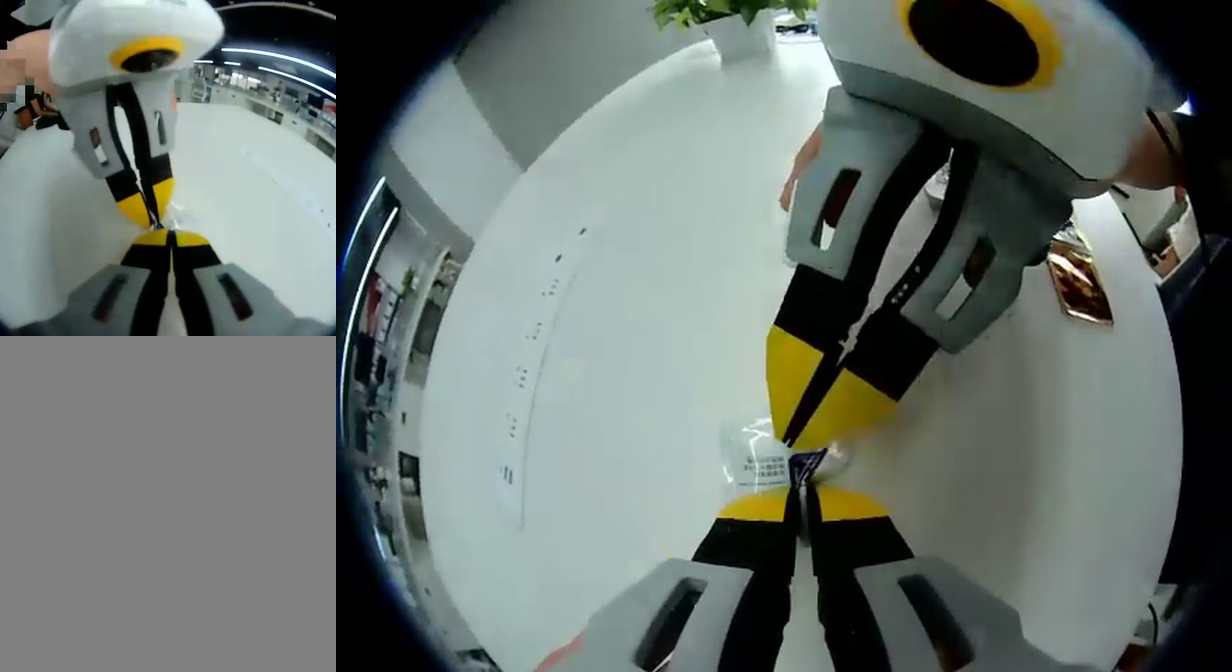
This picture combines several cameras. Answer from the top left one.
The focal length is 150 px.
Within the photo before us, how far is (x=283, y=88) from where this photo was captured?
2.969m

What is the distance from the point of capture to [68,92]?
62mm

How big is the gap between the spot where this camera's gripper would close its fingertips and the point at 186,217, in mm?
28

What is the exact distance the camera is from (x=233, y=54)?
11.227ft

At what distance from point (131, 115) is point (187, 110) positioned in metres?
0.483

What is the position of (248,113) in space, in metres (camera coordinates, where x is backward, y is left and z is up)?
(-0.697, -0.454, 0.304)

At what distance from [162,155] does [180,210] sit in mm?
75

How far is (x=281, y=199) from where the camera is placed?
17.8cm

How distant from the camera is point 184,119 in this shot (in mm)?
444

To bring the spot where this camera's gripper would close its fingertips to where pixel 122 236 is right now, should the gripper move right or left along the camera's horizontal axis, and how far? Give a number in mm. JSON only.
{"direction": "left", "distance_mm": 58}

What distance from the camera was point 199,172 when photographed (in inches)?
8.82

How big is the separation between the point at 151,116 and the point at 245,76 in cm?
518.9

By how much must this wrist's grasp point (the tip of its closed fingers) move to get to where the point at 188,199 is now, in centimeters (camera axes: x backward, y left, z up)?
(-4.9, -1.2, 1.4)

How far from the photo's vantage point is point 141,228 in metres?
0.140

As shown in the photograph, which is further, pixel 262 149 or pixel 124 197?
pixel 262 149

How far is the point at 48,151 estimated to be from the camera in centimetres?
24.7

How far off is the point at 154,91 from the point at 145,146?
43 mm

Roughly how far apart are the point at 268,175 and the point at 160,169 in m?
0.222

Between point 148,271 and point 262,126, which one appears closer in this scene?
point 148,271

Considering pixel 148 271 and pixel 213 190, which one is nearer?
pixel 148 271

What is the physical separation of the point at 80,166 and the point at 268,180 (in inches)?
12.75

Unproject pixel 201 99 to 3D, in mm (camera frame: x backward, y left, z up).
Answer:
(-2958, -736, 1533)

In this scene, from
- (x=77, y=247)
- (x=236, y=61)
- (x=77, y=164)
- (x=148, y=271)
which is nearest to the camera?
(x=148, y=271)

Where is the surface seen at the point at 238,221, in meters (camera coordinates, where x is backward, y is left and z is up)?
(-0.150, -0.082, -0.063)

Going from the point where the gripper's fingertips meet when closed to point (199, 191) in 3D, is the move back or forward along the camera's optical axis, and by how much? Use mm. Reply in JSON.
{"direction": "forward", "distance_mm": 62}

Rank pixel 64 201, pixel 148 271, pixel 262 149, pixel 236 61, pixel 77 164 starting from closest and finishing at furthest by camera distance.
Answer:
pixel 148 271 < pixel 64 201 < pixel 77 164 < pixel 262 149 < pixel 236 61

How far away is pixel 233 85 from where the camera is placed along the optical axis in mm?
3821
